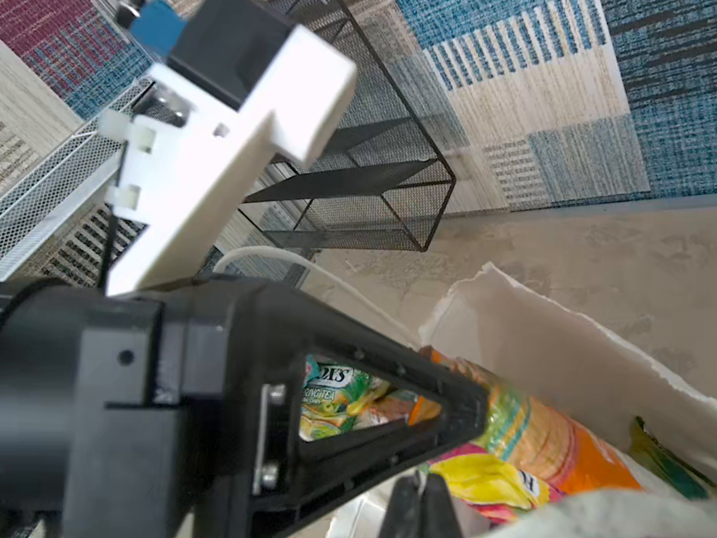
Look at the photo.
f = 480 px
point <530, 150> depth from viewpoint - 603mm.
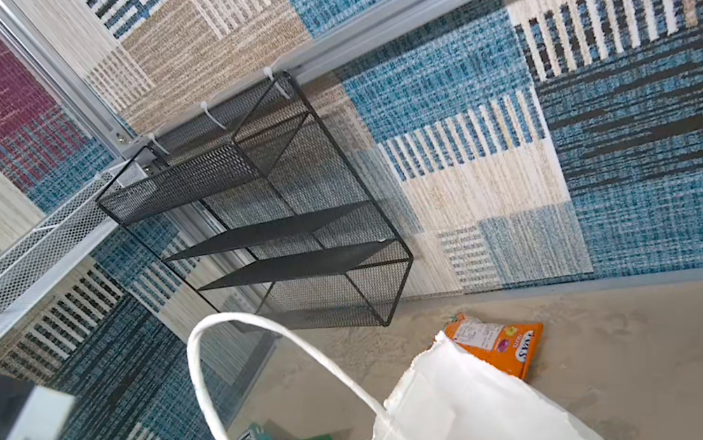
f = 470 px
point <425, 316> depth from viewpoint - 724mm.
